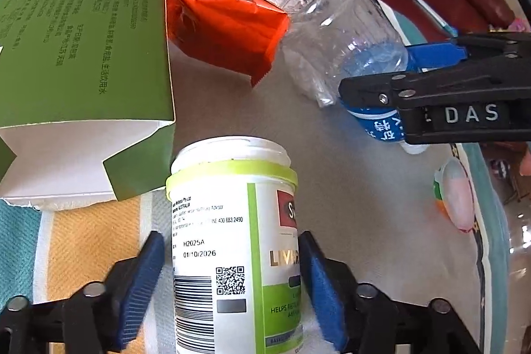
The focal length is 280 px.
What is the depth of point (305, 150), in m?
0.171
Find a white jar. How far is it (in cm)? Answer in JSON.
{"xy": [237, 272], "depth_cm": 8.2}
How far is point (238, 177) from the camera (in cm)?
9.3
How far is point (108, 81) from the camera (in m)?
0.080
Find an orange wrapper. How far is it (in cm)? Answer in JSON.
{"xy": [223, 22], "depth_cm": 12.1}
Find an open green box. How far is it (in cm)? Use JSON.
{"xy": [67, 76], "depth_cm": 7.6}
